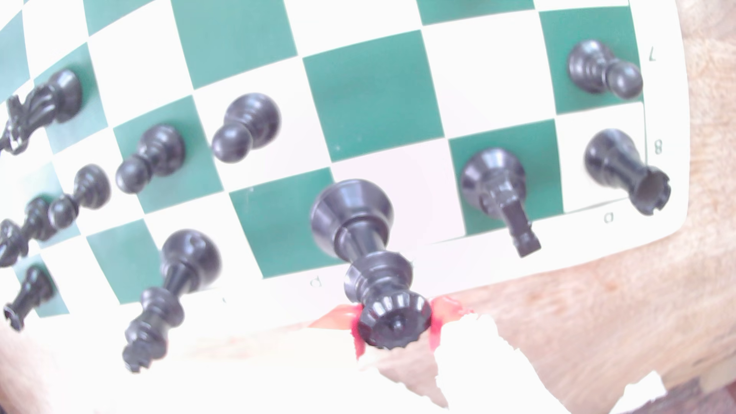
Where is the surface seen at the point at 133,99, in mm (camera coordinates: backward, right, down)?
(-133, -85, -39)

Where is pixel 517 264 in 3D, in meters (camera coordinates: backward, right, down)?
(-0.166, 0.047, 0.017)

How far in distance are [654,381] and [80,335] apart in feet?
1.009

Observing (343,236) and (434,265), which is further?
(434,265)

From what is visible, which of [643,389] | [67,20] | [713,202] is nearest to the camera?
[67,20]

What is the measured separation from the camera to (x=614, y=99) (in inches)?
5.44

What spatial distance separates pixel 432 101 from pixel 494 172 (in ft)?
0.093

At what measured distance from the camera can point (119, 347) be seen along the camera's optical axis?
7.25 inches

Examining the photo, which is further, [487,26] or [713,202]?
[713,202]

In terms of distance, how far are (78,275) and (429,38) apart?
6.78 inches

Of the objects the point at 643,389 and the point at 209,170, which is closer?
the point at 209,170

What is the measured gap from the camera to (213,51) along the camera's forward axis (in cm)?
12.8

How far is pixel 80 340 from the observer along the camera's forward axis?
0.184m

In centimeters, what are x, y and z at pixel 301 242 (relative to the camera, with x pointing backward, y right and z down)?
(-15.9, -2.9, 0.9)

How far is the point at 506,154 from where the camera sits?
0.468 feet

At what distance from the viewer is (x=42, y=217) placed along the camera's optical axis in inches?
5.63

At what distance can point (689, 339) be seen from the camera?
7.77 inches

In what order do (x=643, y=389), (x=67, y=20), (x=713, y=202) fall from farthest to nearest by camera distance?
1. (x=643, y=389)
2. (x=713, y=202)
3. (x=67, y=20)

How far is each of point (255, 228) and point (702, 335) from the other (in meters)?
0.233

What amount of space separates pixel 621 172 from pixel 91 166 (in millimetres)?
180

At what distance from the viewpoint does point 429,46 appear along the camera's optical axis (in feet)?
0.429

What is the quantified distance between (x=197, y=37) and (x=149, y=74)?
21 mm

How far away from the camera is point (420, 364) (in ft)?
0.616
